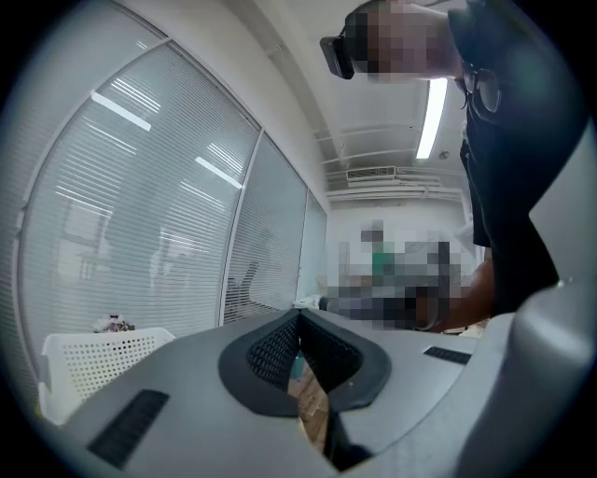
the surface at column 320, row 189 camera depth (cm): 248.1
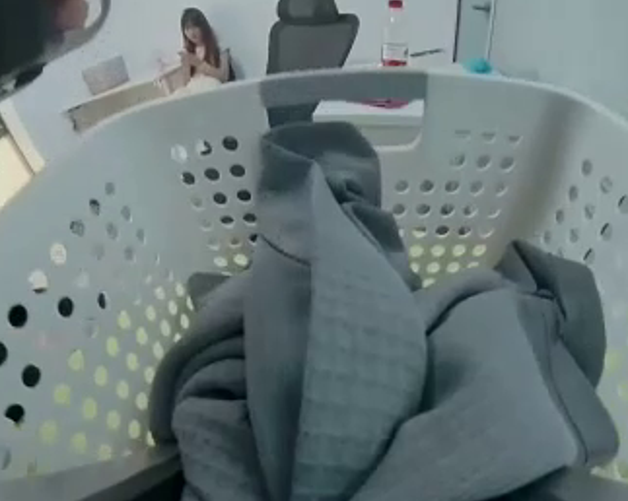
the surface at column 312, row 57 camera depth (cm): 115.8
